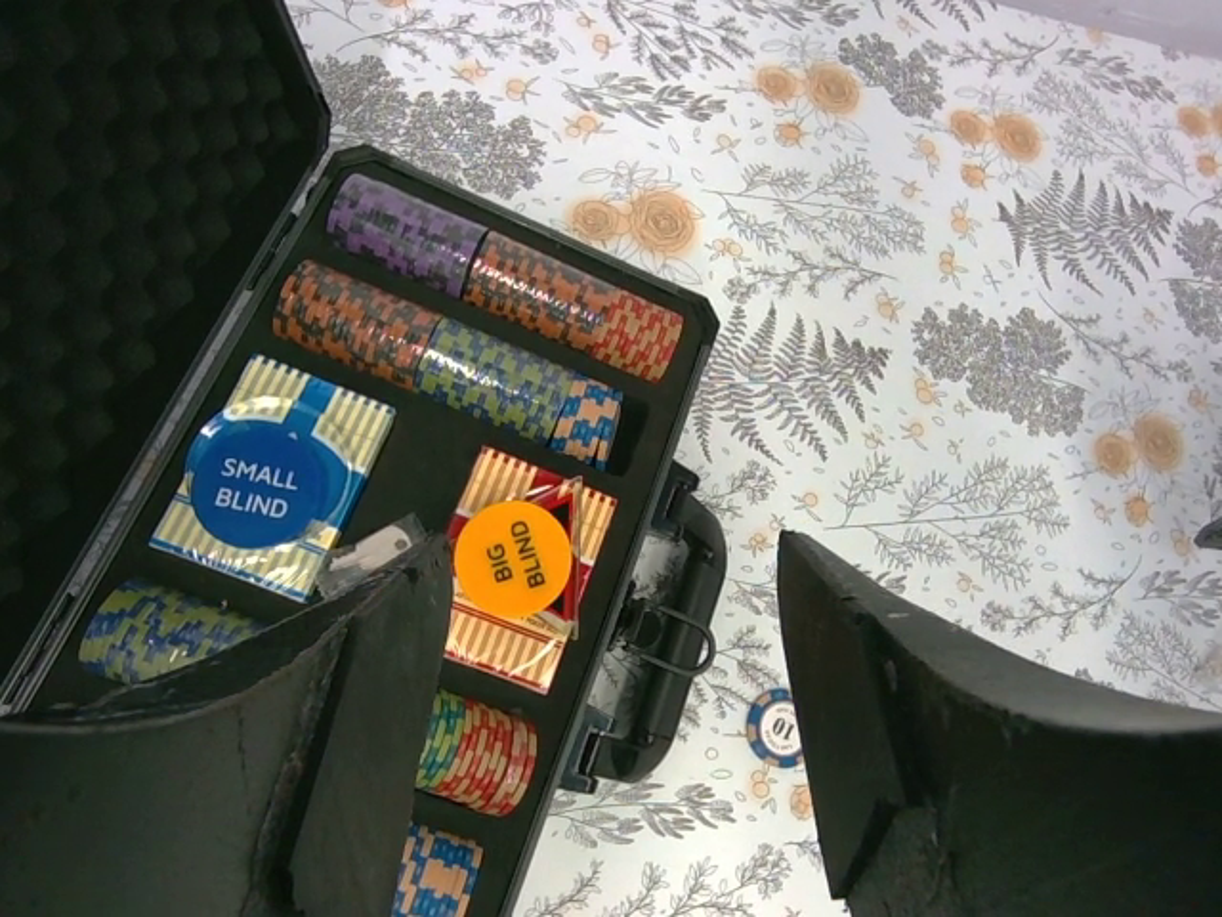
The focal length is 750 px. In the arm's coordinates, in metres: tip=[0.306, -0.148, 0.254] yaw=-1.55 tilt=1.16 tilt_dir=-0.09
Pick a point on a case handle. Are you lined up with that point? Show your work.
Case handle: at (669, 616)
Going straight down, the gripper lands at: (519, 620)
Error right in the picture ≈ 0.080 m
Error up in the picture ≈ 0.007 m
Picture right, in the arm's axes = (cos(yaw), sin(yaw)) = (cos(-1.55), sin(-1.55)) = (0.021, -1.000)
Picture up, in the arm's axes = (-sin(yaw), cos(yaw)) = (1.000, 0.021)
Move = error right · picture right + error up · picture up = 0.080 · (0.021, -1.000) + 0.007 · (1.000, 0.021) = (0.009, -0.080) m
Target = tip + move = (0.306, -0.148) + (0.009, -0.080) = (0.315, -0.228) m
Length of the move = √(0.009² + (-0.080)²) = 0.081 m
Lined up (within 0.02 m)? 0.081 ≥ 0.02, so no
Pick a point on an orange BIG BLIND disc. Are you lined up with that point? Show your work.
Orange BIG BLIND disc: at (520, 551)
Going straight down, the gripper lands at: (519, 620)
Error right in the picture ≈ -0.001 m
Error up in the picture ≈ 0.029 m
Picture right, in the arm's axes = (cos(yaw), sin(yaw)) = (cos(-1.55), sin(-1.55)) = (0.021, -1.000)
Picture up, in the arm's axes = (-sin(yaw), cos(yaw)) = (1.000, 0.021)
Move = error right · picture right + error up · picture up = -0.001 · (0.021, -1.000) + 0.029 · (1.000, 0.021) = (0.029, 0.002) m
Target = tip + move = (0.306, -0.148) + (0.029, 0.002) = (0.335, -0.146) m
Length of the move = √(0.029² + 0.002²) = 0.029 m
Lined up (within 0.02 m)? 0.029 ≥ 0.02, so no
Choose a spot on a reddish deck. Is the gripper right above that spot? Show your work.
Reddish deck: at (501, 640)
Going straight down, the gripper lands at: (519, 620)
Error right in the picture ≈ -0.006 m
Error up in the picture ≈ -0.007 m
Picture right, in the arm's axes = (cos(yaw), sin(yaw)) = (cos(-1.55), sin(-1.55)) = (0.021, -1.000)
Picture up, in the arm's axes = (-sin(yaw), cos(yaw)) = (1.000, 0.021)
Move = error right · picture right + error up · picture up = -0.006 · (0.021, -1.000) + (-0.007) · (1.000, 0.021) = (-0.007, 0.006) m
Target = tip + move = (0.306, -0.148) + (-0.007, 0.006) = (0.299, -0.142) m
Length of the move = √((-0.007)² + 0.006²) = 0.009 m
Lined up (within 0.02 m)? 0.009 < 0.02, so yes
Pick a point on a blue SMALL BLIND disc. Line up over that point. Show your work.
Blue SMALL BLIND disc: at (270, 493)
Going straight down, the gripper lands at: (519, 620)
Error right in the picture ≈ -0.101 m
Error up in the picture ≈ 0.048 m
Picture right, in the arm's axes = (cos(yaw), sin(yaw)) = (cos(-1.55), sin(-1.55)) = (0.021, -1.000)
Picture up, in the arm's axes = (-sin(yaw), cos(yaw)) = (1.000, 0.021)
Move = error right · picture right + error up · picture up = -0.101 · (0.021, -1.000) + 0.048 · (1.000, 0.021) = (0.046, 0.102) m
Target = tip + move = (0.306, -0.148) + (0.046, 0.102) = (0.352, -0.046) m
Length of the move = √(0.046² + 0.102²) = 0.112 m
Lined up before moving (within 0.02 m)? 0.112 ≥ 0.02, so no
